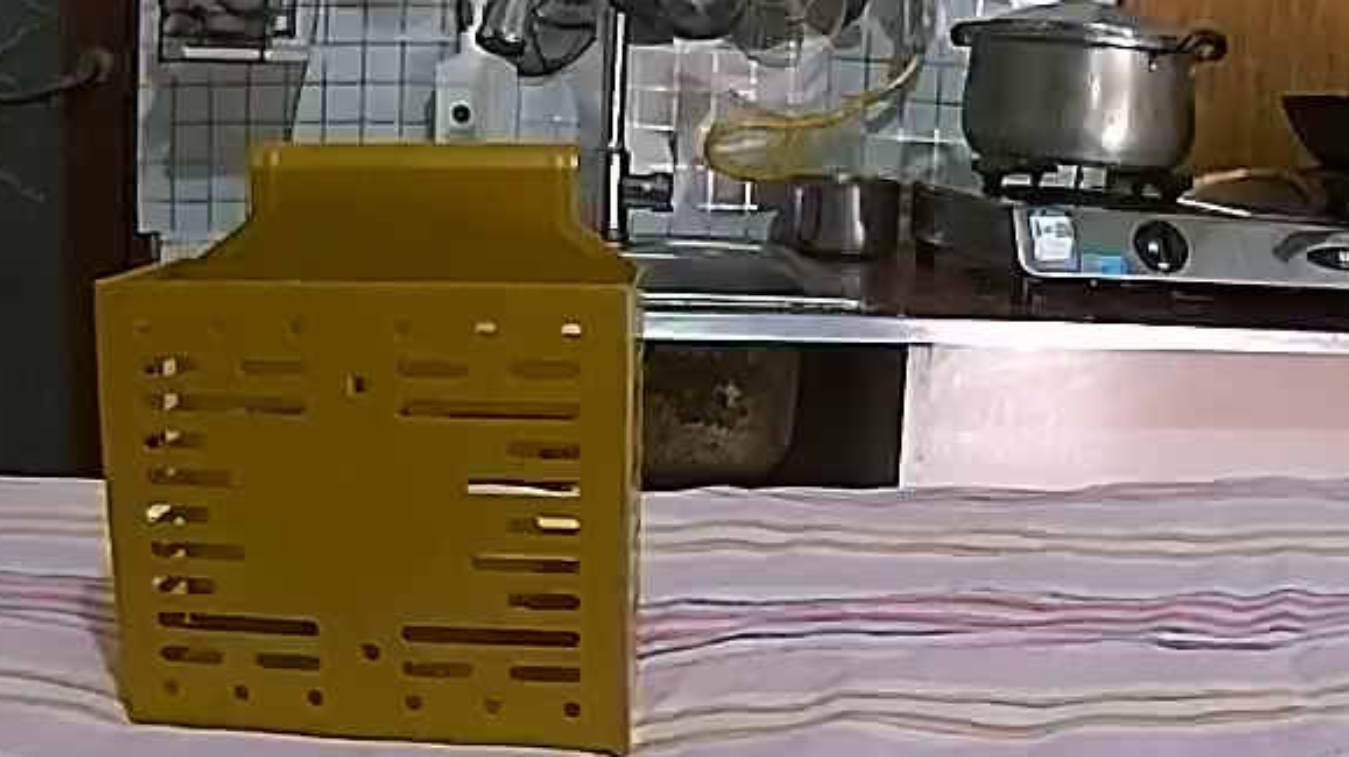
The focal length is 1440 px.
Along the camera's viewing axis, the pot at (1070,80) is 1.38 metres out.
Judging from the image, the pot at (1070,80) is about 0.23 metres long.
